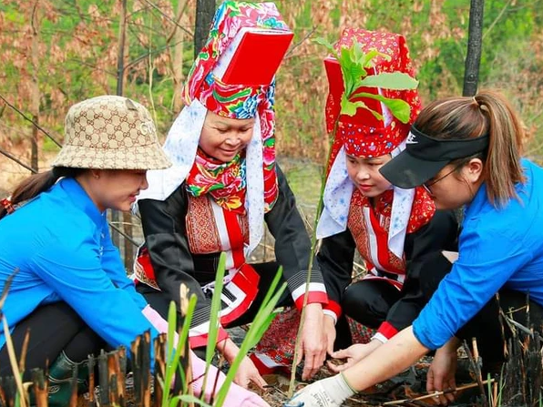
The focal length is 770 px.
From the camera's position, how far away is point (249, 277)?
343cm

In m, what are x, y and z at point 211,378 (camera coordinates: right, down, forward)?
(-0.20, 0.60, 2.65)

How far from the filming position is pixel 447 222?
322cm

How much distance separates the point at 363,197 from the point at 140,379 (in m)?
1.71

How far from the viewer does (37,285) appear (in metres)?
2.50

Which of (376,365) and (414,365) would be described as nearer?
(376,365)

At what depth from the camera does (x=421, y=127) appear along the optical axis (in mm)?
2628

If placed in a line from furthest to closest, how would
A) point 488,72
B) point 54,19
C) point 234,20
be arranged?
point 488,72 → point 54,19 → point 234,20

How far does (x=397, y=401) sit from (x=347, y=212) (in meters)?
0.86

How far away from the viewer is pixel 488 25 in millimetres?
17176

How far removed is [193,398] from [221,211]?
161 cm

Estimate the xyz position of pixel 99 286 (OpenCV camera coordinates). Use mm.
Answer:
(-531, 257, 2403)

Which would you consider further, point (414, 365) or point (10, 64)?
point (10, 64)

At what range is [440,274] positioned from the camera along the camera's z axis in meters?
3.03

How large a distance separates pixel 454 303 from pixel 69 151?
1338 millimetres

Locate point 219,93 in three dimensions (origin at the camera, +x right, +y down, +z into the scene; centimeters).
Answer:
(-20, -42, 294)

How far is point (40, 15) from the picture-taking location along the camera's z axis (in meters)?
8.54

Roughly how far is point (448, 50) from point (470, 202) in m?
14.1

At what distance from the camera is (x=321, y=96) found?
8922mm

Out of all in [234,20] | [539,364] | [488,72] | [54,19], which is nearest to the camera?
[539,364]

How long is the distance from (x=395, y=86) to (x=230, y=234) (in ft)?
3.68

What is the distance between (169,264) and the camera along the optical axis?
9.82ft
